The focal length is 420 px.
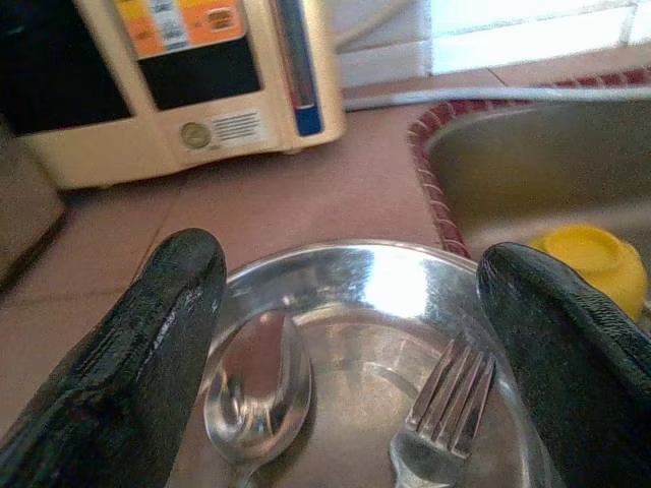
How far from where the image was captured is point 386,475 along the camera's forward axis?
0.143 m

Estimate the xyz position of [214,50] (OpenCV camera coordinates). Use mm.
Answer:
(-69, -116, 244)

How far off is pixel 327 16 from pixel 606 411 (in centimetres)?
25.8

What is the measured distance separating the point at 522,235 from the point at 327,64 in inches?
10.85

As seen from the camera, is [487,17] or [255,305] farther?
[487,17]

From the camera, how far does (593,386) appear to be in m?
0.064

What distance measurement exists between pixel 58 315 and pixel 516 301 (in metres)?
0.240

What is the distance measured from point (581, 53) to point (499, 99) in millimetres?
134

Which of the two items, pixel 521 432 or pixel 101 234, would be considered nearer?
pixel 521 432

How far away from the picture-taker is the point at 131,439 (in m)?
0.060

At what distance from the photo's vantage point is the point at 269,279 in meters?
0.188

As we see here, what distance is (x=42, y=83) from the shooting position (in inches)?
9.82

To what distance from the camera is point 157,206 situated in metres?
0.299

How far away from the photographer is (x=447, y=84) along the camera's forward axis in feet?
1.298

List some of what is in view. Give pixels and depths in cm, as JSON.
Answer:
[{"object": "fork", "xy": [442, 406], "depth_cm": 15.7}, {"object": "spoon", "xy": [255, 382], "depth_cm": 15.8}]

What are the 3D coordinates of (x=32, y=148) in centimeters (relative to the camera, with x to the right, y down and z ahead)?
(-20.2, -6.5, 27.6)

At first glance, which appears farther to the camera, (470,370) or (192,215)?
(192,215)

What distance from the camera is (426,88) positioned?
39.3 cm
